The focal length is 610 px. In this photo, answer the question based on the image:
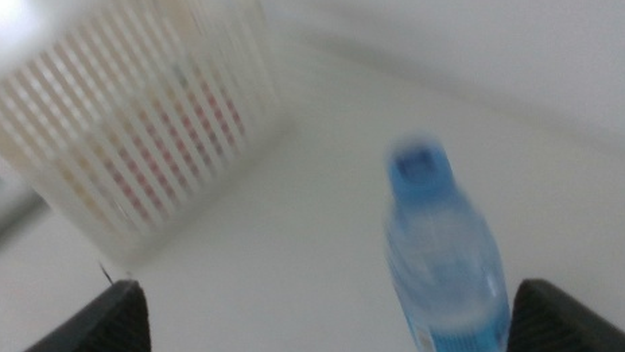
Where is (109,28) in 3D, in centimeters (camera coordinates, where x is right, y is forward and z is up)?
(-20.8, 61.9, 15.1)

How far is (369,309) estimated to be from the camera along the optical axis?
1.559ft

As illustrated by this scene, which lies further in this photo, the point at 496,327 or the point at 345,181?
the point at 345,181

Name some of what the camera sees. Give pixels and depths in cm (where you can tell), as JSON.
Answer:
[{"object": "dustbin", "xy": [136, 104], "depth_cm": 49.2}, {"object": "water bottle", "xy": [445, 260]}]

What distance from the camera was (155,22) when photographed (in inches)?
25.53

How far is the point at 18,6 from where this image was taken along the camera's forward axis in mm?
1040

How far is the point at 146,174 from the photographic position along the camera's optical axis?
0.527 metres

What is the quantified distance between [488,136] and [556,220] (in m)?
0.112

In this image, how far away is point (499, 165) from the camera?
0.542 meters

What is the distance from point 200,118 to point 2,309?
27.4cm

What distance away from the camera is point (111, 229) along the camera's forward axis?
525 mm

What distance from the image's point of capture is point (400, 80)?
2.166ft

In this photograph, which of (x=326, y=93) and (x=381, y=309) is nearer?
(x=381, y=309)

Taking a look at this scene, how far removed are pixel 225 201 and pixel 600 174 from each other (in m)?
0.338

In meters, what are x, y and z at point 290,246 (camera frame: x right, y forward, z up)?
(-0.020, 0.543, -0.062)

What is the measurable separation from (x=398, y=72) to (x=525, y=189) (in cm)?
20.3

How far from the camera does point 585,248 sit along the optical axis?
462 millimetres
